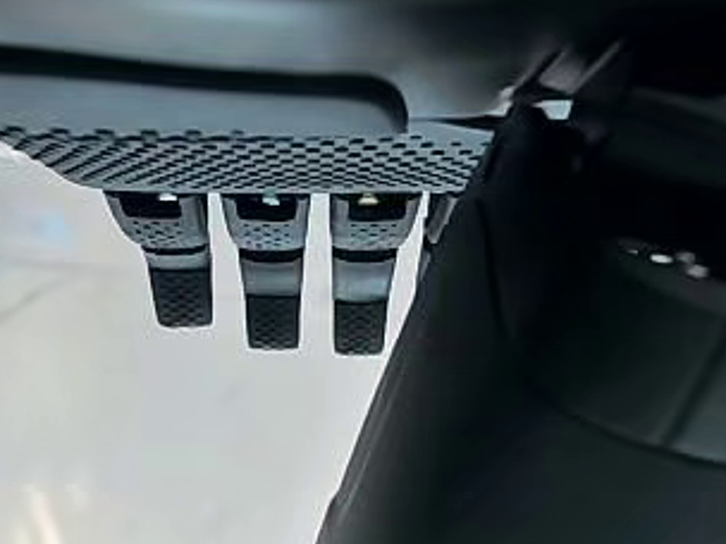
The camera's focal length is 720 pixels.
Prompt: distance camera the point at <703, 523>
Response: 0.062 m.

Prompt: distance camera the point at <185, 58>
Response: 0.062 m.

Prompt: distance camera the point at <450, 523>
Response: 0.067 m.

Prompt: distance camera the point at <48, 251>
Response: 0.855 m.

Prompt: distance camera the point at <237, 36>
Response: 0.059 m.

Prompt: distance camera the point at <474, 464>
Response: 0.065 m.

